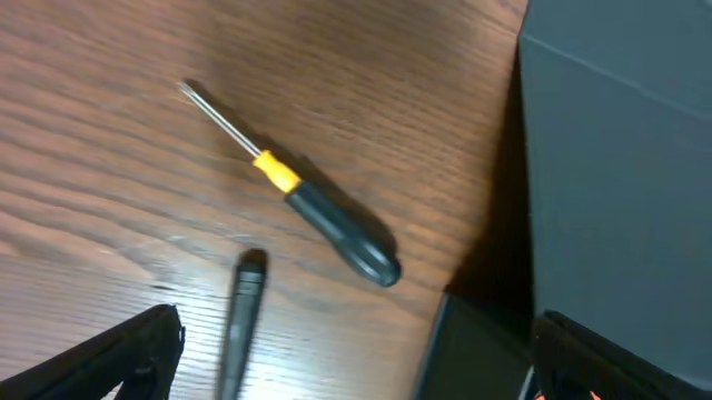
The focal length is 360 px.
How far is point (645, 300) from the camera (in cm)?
17.4
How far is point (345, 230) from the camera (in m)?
0.19
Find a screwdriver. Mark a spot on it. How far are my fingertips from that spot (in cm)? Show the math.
Where the fingertips would meet: pixel (355, 328), depth ≈ 9.5 cm
Screwdriver: pixel (364, 253), depth ≈ 19.0 cm
Ahead = object depth − fingertip depth = 19.0 − 9.5 = 9.5 cm
Right of the fingertips ≈ 0.3 cm
Down from the fingertips ≈ -0.6 cm
Distance = √(ahead² + right² + down²) = √(9.5² + 0.3² + (-0.6)²) = 9.5 cm
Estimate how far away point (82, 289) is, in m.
0.18
